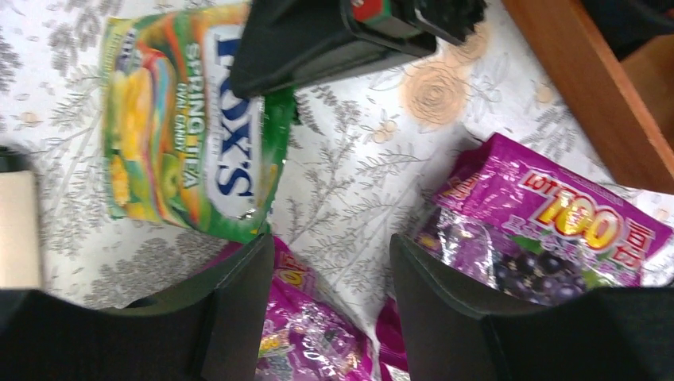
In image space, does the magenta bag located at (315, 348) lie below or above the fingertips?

Below

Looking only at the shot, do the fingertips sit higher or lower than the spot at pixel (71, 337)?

Higher

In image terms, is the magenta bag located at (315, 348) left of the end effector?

Yes

